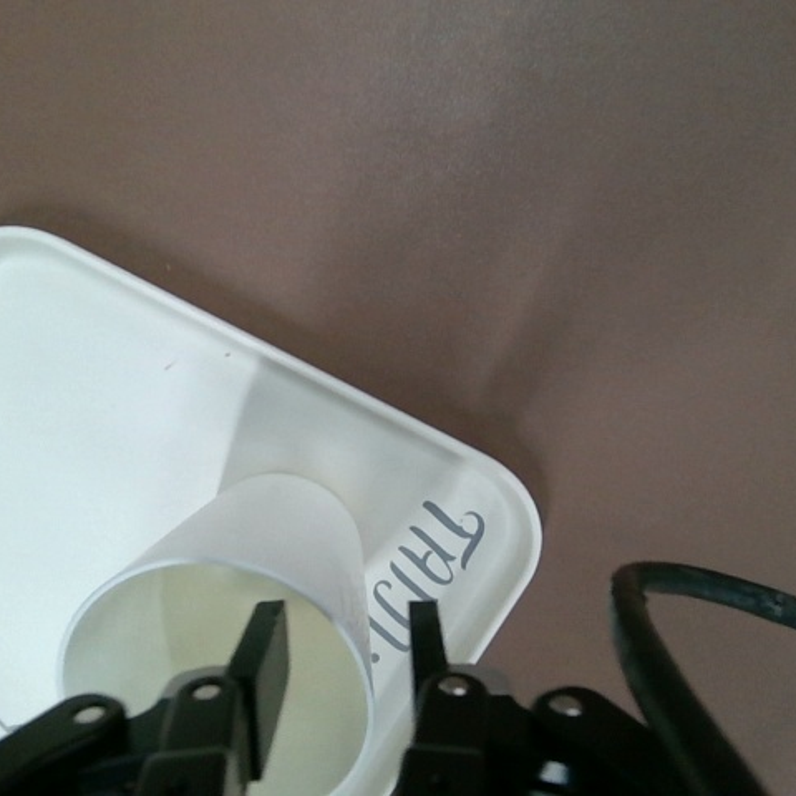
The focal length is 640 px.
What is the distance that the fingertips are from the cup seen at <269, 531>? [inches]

Around 1.3 in, I'd say.

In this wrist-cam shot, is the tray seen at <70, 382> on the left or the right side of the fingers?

The tray seen at <70, 382>? left.

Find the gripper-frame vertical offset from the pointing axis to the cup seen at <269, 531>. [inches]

Move 0.9 in up.

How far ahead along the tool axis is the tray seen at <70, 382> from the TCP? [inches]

Around 2.5 in to go.

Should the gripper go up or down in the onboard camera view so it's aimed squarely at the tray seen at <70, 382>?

Shift up.

